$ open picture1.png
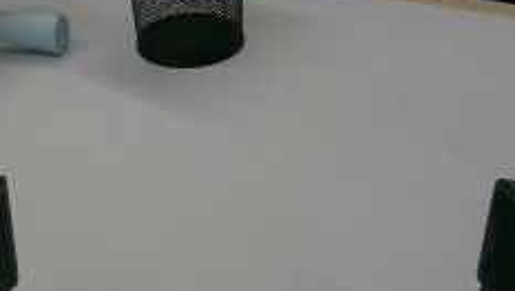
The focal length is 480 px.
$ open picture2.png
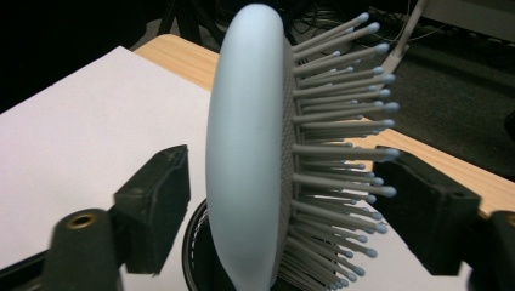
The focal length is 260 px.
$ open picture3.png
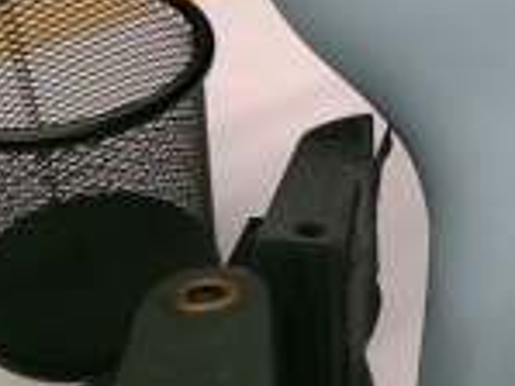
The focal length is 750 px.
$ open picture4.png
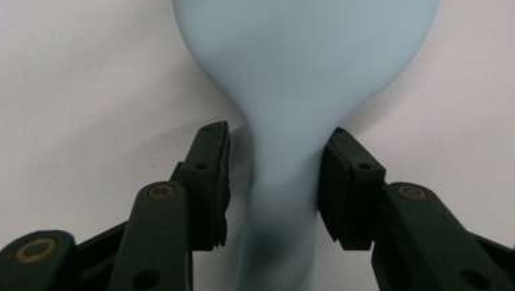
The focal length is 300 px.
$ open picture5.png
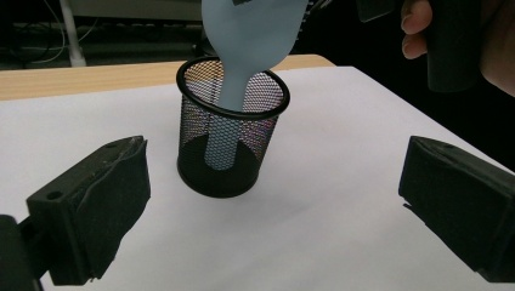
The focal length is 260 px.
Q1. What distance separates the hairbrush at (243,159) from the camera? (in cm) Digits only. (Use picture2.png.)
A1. 5.9

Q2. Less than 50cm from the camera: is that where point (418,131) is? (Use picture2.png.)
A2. Nope.

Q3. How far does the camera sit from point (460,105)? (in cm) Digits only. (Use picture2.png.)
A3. 124.4

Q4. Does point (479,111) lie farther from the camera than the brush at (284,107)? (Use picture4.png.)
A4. Yep.

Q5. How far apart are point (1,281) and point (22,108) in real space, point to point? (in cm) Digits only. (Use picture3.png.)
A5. 7.1

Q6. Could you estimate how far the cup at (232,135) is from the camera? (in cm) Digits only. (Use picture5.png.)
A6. 19.3

